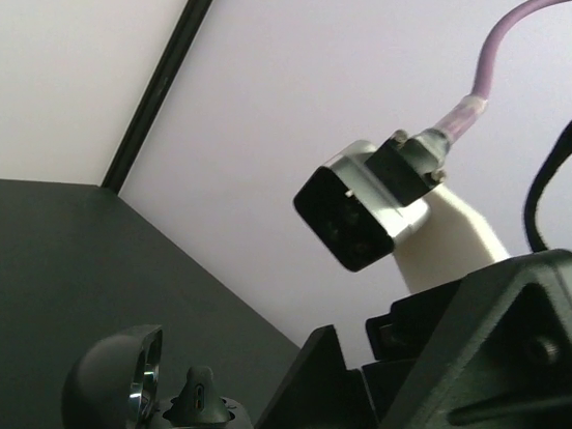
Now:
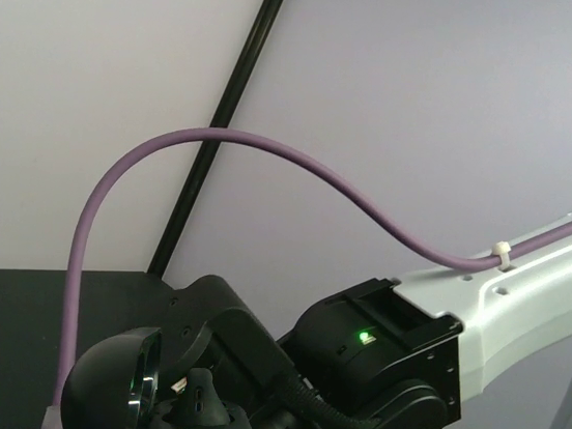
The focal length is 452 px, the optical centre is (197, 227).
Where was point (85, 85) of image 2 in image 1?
out of view
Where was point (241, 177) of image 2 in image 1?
[221, 77]
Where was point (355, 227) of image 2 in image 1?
hidden
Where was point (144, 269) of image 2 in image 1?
[97, 183]
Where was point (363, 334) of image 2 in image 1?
moved
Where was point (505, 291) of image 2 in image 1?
out of view
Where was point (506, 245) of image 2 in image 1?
moved
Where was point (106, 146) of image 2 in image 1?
[46, 16]
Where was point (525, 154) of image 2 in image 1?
out of view
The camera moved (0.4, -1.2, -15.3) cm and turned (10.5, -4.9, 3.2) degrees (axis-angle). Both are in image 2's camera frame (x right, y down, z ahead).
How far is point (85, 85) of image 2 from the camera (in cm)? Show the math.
Match in image 1: out of view, so can't triangulate
Depth ≈ 71.9 cm
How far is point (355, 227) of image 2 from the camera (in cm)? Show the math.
Match in image 1: hidden, so can't triangulate
Depth ≈ 79.7 cm
